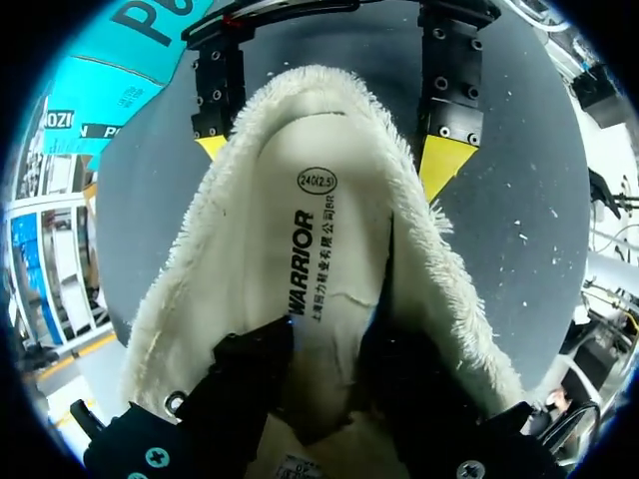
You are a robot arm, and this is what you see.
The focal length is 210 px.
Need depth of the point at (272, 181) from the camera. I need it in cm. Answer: 9.4
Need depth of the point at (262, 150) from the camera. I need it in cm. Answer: 9.1
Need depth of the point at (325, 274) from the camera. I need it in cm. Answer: 9.6
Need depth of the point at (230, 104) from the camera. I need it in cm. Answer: 6.6
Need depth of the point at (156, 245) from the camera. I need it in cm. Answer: 13.6
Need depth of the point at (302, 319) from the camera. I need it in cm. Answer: 9.7
